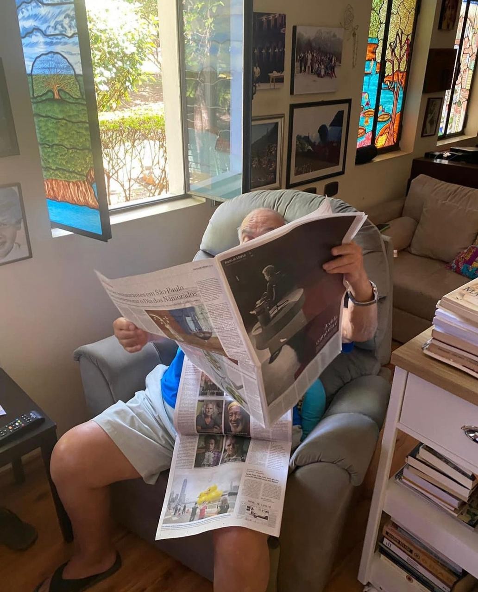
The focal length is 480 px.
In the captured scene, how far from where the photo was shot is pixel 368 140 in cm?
335

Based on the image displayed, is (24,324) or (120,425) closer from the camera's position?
(120,425)

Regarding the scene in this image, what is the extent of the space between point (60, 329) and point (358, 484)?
1.14m

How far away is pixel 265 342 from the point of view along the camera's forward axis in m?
0.92

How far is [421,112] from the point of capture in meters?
3.48

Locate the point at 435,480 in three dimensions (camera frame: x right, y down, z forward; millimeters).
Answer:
(465, 438, 1146)

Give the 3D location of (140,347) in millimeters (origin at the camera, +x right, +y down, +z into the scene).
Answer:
(-272, 142, 1328)

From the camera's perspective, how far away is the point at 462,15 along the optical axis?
3.77 meters

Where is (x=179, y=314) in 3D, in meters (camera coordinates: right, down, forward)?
(-0.11, 0.04, 0.92)

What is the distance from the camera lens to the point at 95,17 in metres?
1.83

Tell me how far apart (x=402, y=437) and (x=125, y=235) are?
136cm

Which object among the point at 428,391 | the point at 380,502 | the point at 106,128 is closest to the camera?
the point at 428,391

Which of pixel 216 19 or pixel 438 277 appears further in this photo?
pixel 438 277

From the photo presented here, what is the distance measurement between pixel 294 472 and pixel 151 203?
1.26 m

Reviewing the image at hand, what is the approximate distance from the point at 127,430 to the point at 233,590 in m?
0.46

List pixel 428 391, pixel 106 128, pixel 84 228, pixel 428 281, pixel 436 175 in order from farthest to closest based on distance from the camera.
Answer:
pixel 436 175, pixel 428 281, pixel 106 128, pixel 84 228, pixel 428 391

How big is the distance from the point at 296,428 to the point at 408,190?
98.7 inches

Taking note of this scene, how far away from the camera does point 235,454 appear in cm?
123

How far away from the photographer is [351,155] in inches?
115

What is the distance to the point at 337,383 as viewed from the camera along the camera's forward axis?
1462mm

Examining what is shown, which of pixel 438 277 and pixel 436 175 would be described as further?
pixel 436 175

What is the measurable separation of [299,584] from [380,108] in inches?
119

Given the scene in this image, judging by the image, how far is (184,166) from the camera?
2064 mm
